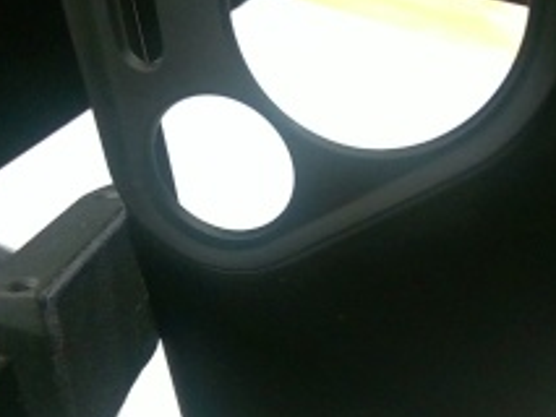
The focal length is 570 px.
[request] What's the spatial distance between the phone case @ (426, 334) and the surface at (103, 92)?
A) 6 centimetres
B) 10 centimetres
C) 3 centimetres
D) 2 centimetres
[reply] A
[request] How far are the surface at (395, 235) and the surface at (395, 405) from each other? Roughly is fine.
[reply] 3 centimetres
[request] What is the distance between the camera and the surface at (314, 298)?
A) 8 centimetres
B) 2 centimetres
C) 4 centimetres
[reply] A
